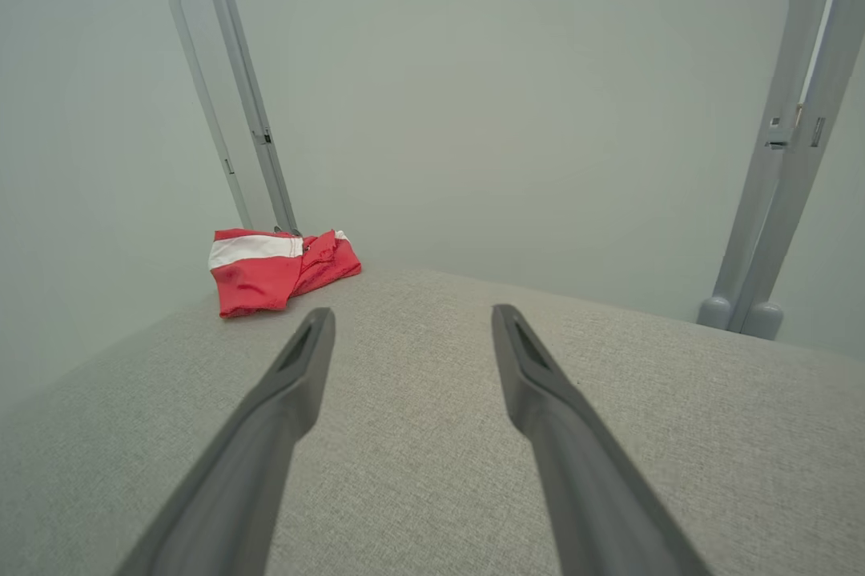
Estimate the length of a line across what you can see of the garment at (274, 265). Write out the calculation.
Real span ≈ 19.3 cm
Endpoints: (213, 276), (353, 252)
Apparent span = √((353 - 213)² + (276 - 252)²) = 142 px
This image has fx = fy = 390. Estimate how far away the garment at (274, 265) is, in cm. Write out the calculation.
Depth = focal length · real span / apparent span = 390 · 19.3 / 142 = 53.0 cm
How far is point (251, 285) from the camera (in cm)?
47.8
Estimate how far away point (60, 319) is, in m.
0.69
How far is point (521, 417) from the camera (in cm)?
8.6
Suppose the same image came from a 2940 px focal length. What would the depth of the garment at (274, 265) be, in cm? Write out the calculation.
Depth = focal length · real span / apparent span = 2940 · 19.3 / 142 = 399.6 cm
